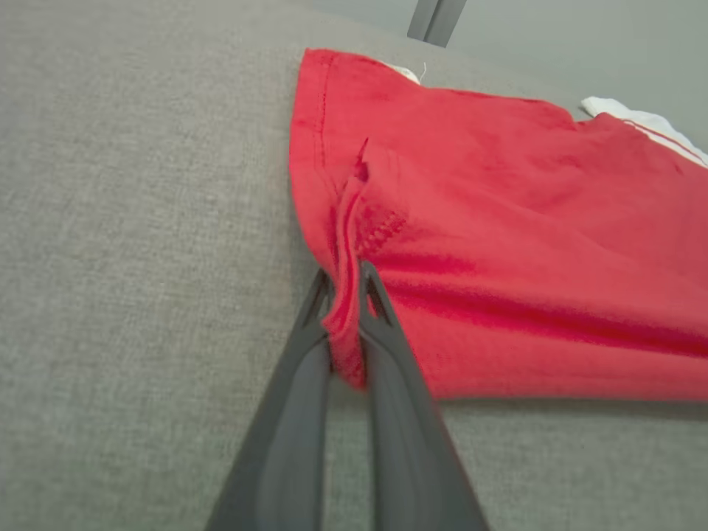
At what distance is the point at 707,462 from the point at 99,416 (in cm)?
21.4

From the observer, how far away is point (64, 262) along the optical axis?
4.49 inches

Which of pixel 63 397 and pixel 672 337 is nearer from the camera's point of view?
pixel 63 397

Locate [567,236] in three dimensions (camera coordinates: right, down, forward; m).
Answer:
(0.101, -0.014, 0.172)

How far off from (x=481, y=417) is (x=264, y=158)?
5.45 inches

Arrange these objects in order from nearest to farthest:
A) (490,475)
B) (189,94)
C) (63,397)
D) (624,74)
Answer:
1. (63,397)
2. (490,475)
3. (189,94)
4. (624,74)

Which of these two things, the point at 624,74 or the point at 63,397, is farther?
the point at 624,74

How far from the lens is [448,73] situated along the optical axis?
292 millimetres

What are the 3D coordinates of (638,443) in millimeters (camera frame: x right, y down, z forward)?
(105, 66, 135)

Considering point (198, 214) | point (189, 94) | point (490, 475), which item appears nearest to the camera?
point (490, 475)

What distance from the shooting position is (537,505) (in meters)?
0.115

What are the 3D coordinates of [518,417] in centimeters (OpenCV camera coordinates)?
(5.8, 5.3, 12.9)

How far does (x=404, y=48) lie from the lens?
0.295m

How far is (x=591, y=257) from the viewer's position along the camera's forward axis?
0.169 metres

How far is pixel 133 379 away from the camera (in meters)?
0.103

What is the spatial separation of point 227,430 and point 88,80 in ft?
0.592

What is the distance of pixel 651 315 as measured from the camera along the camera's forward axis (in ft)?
0.493

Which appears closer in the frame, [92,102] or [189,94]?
[92,102]

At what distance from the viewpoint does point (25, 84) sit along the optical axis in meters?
0.154

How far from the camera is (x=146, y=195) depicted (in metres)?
0.136

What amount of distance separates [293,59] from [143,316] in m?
0.192

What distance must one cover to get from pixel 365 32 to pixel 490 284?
257mm

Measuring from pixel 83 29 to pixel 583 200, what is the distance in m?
0.304
